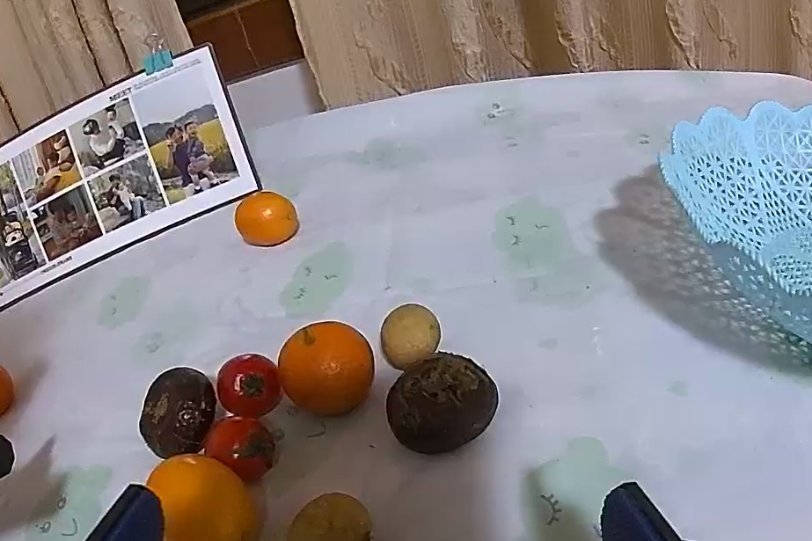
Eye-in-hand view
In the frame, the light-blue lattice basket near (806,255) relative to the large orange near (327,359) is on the right.
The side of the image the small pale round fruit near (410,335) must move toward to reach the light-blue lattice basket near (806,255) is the right.
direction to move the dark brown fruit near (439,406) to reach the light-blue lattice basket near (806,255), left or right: right
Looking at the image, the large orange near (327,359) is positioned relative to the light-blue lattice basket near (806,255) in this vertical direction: down.
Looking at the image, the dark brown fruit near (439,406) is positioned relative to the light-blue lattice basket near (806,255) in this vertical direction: down.
